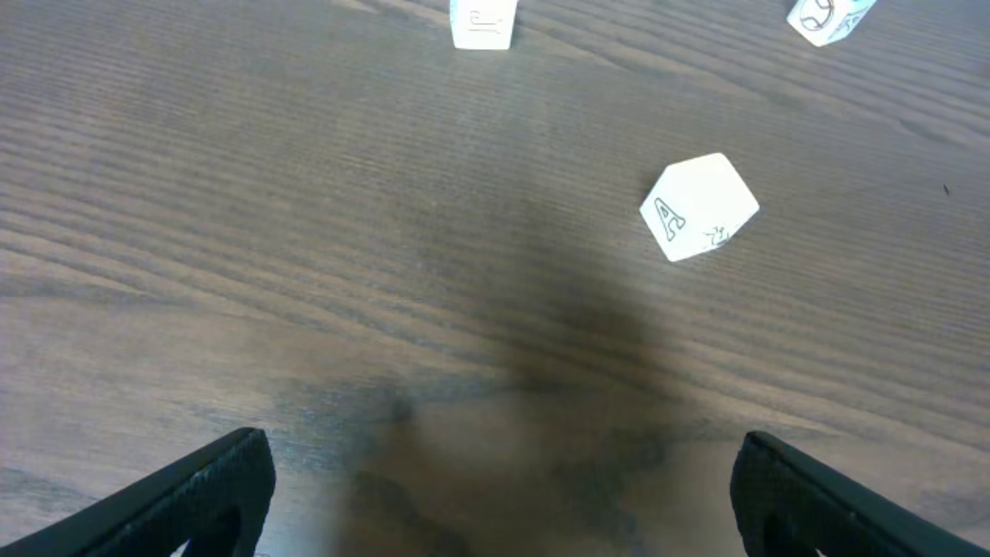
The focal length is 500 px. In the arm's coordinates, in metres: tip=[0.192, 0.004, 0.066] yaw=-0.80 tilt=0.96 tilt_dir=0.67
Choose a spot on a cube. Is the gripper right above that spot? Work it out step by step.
Cube: pixel (699, 206)
Where the gripper would land: (461, 496)
Error right in the picture ≈ 0.086 m
Error up in the picture ≈ 0.103 m
Picture right, in the arm's axes = (cos(yaw), sin(yaw)) = (cos(-0.80), sin(-0.80)) = (0.697, -0.717)
Picture up, in the arm's axes = (-sin(yaw), cos(yaw)) = (0.717, 0.697)
Move = error right · picture right + error up · picture up = 0.086 · (0.697, -0.717) + 0.103 · (0.717, 0.697) = (0.134, 0.010) m
Target = tip + move = (0.192, 0.004) + (0.134, 0.010) = (0.326, 0.014) m
Length of the move = √(0.134² + 0.010²) = 0.134 m
Lined up (within 0.02 m)? 0.134 ≥ 0.02, so no
